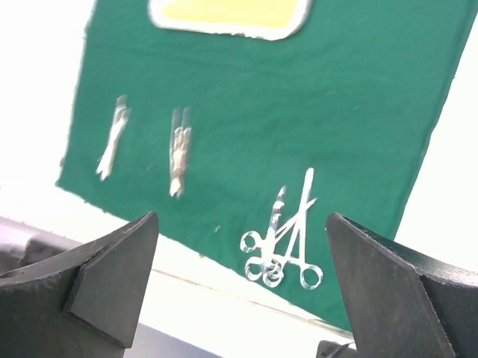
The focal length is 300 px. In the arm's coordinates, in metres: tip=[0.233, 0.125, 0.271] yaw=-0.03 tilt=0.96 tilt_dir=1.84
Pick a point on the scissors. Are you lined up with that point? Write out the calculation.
Scissors: at (290, 250)
Spot straight below the gripper: (323, 201)
Offset right in the picture ≈ -0.045 m
Offset up in the picture ≈ -0.069 m
Picture right, in the arm's axes = (cos(yaw), sin(yaw)) = (cos(-0.03), sin(-0.03)) = (1.000, -0.030)
Picture up, in the arm's axes = (-sin(yaw), cos(yaw)) = (0.030, 1.000)
Move = offset right * picture right + offset up * picture up = -0.045 * (1.000, -0.030) + (-0.069) * (0.030, 1.000) = (-0.047, -0.068) m
Goal = tip + move = (0.233, 0.125) + (-0.047, -0.068) = (0.186, 0.057) m
Distance to move = sqrt((-0.047)^2 + (-0.068)^2) = 0.083 m
Lined up (within 0.02 m)? 0.083 >= 0.02, so no
